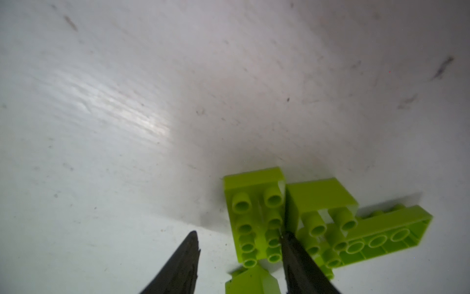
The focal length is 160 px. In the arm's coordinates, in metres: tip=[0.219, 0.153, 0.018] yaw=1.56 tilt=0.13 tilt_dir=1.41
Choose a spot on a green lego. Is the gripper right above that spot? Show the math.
Green lego: pixel (255, 190)
Where the gripper would land: (236, 240)
Offset right in the picture ≈ 0.010 m
Offset up in the picture ≈ 0.032 m
Picture right, in the arm's axes = (cos(yaw), sin(yaw)) = (cos(1.56), sin(1.56)) = (0.011, 1.000)
Picture up, in the arm's axes = (-sin(yaw), cos(yaw)) = (-1.000, 0.011)
Move = offset right × picture right + offset up × picture up = 0.010 × (0.011, 1.000) + 0.032 × (-1.000, 0.011) = (-0.032, 0.010) m
New position = tip + move = (0.219, 0.153) + (-0.032, 0.010) = (0.187, 0.163) m
Distance to move = √((-0.032)² + 0.010²) = 0.034 m
Lined up (within 0.02 m)? 0.034 ≥ 0.02, so no
